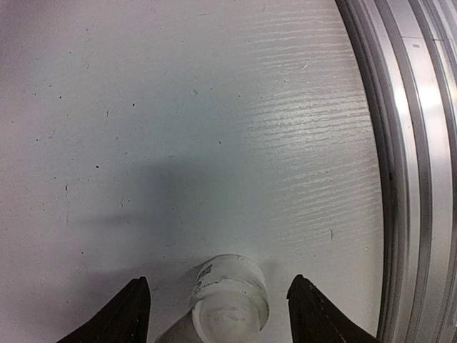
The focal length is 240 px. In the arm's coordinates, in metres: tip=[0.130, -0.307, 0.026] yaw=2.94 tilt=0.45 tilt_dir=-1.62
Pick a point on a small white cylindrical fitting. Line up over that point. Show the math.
Small white cylindrical fitting: pixel (228, 300)
Spot straight below the gripper: (223, 290)
Offset right in the picture ≈ 0.002 m
Offset up in the picture ≈ -0.001 m
Picture right, in the arm's axes = (cos(yaw), sin(yaw)) = (cos(2.94), sin(2.94)) = (-0.980, 0.200)
Picture up, in the arm's axes = (-sin(yaw), cos(yaw)) = (-0.200, -0.980)
Move = offset right * picture right + offset up * picture up = 0.002 * (-0.980, 0.200) + (-0.001) * (-0.200, -0.980) = (-0.002, 0.001) m
Target = tip + move = (0.130, -0.307) + (-0.002, 0.001) = (0.128, -0.306) m
Distance to move = sqrt((-0.002)^2 + 0.001^2) = 0.002 m
Lined up before moving (within 0.02 m)? 0.002 < 0.02, so yes
